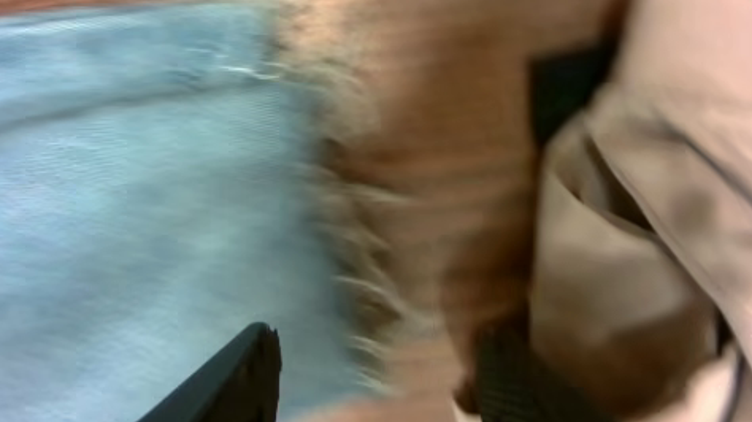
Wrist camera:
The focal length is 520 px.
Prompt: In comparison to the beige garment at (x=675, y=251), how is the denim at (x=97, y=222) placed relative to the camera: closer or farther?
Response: Farther.

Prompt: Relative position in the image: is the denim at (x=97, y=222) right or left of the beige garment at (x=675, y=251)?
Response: Left.

